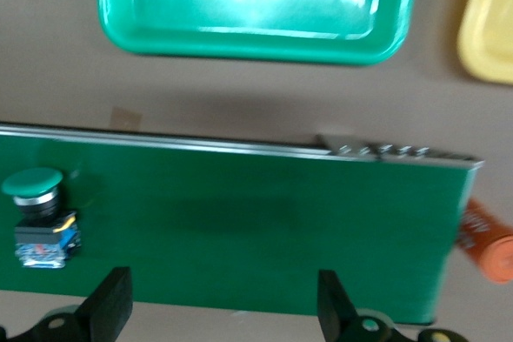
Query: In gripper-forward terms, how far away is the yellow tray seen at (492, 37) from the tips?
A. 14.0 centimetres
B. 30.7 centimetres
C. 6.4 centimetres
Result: A
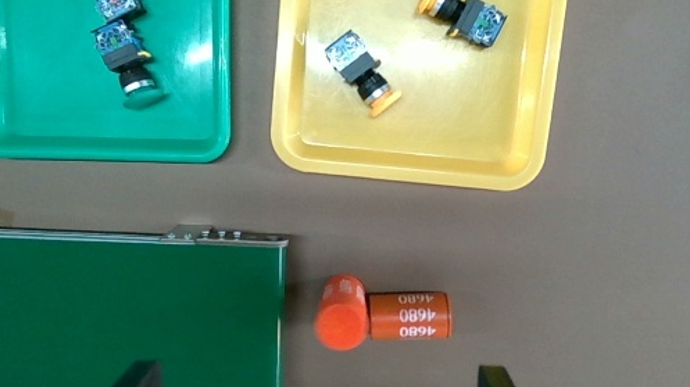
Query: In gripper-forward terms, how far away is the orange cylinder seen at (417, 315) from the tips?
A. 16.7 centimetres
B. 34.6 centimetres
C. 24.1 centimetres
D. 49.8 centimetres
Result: B
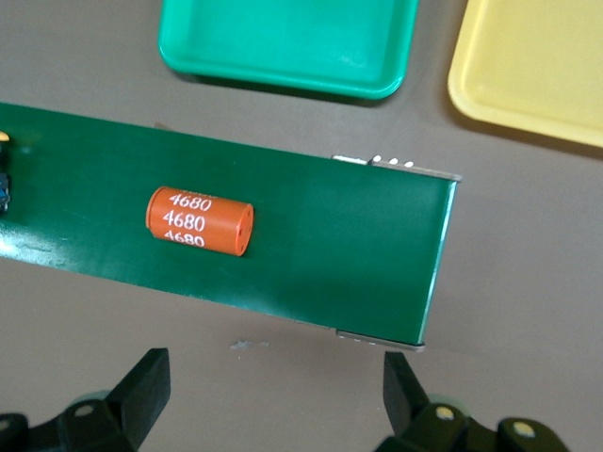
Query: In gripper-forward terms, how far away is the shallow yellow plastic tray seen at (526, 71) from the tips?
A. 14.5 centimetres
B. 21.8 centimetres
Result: B
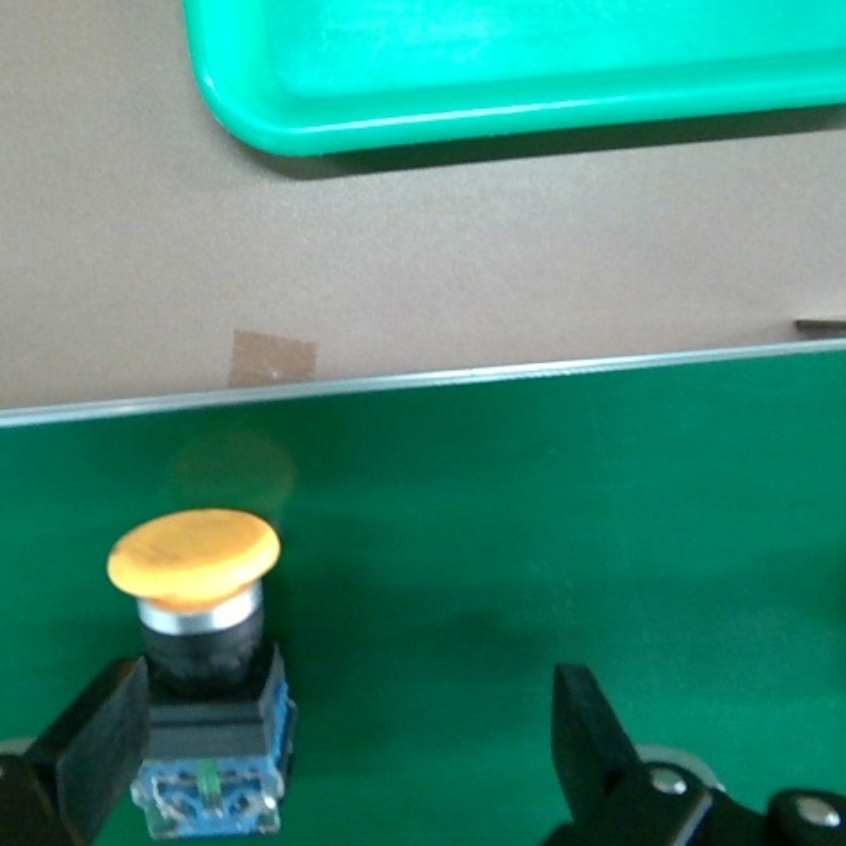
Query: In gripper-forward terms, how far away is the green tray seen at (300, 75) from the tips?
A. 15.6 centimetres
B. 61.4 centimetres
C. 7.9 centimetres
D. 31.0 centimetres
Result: C
